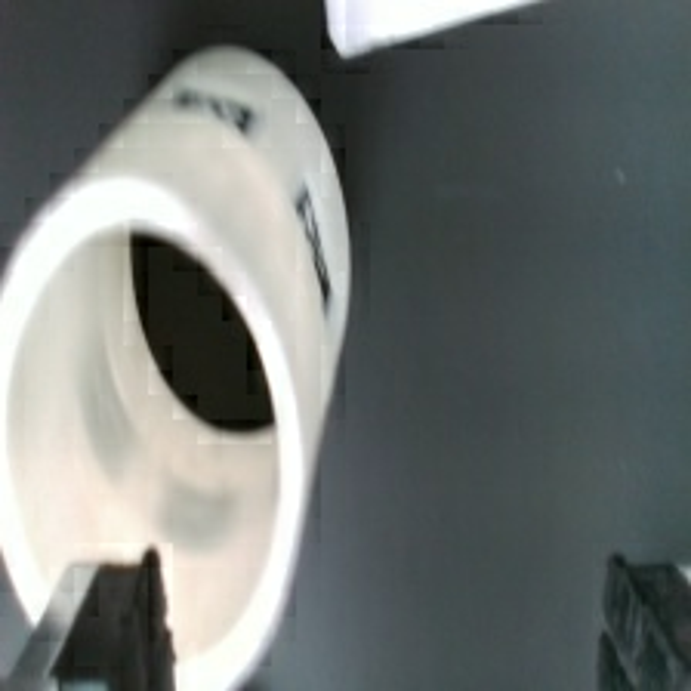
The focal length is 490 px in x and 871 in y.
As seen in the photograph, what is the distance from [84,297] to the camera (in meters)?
0.137

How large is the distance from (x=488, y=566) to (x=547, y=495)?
3.1 centimetres

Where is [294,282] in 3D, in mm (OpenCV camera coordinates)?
(-13, -7, 111)

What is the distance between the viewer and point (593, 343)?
20.1 cm

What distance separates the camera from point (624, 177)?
19.1cm

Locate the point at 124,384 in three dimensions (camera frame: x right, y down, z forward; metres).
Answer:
(-0.074, 0.008, 0.161)

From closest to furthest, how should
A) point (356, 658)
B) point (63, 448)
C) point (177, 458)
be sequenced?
point (63, 448)
point (177, 458)
point (356, 658)

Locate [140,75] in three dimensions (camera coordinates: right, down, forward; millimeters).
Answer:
(-77, -54, 179)

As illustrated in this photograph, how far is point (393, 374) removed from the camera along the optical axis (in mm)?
200

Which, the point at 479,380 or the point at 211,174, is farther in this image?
the point at 479,380

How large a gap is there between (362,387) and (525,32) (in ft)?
0.322

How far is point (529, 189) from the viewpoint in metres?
0.190

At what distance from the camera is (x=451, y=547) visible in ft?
0.700

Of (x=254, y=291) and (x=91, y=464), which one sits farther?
(x=91, y=464)

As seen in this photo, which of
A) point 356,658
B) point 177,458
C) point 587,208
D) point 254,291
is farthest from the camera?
point 356,658

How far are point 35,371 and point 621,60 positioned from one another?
198mm

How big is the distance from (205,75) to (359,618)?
0.467 ft

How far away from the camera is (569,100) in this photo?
0.609 feet

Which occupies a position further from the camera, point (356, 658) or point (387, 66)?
point (356, 658)

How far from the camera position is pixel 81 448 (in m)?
0.130

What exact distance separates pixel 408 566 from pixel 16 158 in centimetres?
18.0

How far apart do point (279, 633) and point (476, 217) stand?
13.2cm

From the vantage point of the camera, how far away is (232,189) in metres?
0.103
